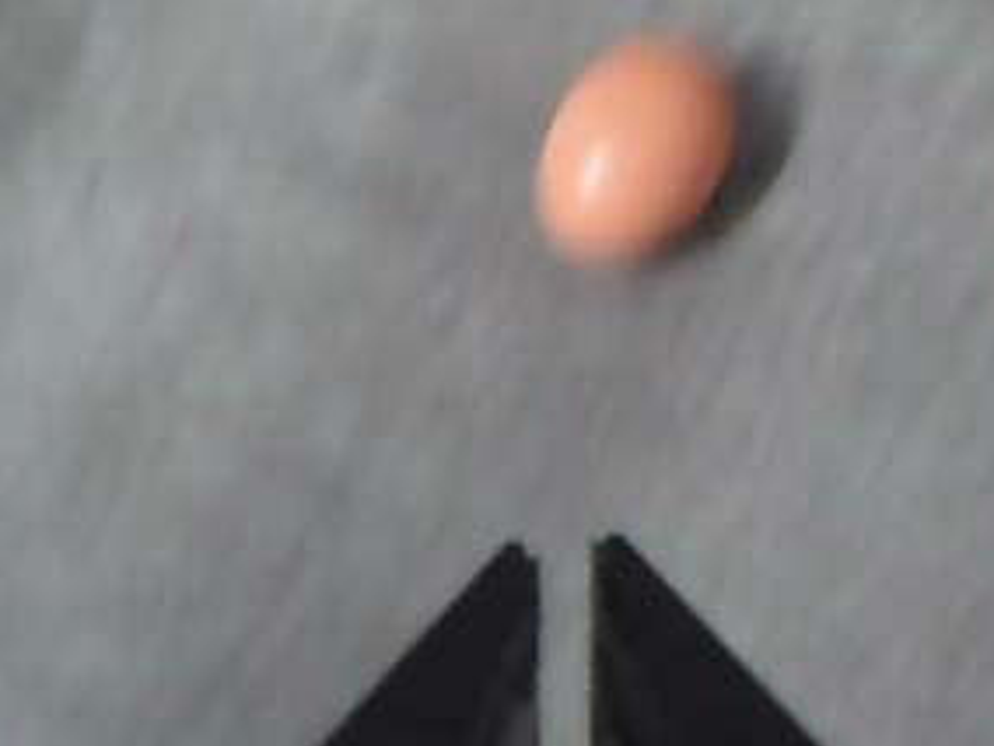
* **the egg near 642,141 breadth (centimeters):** 4.2
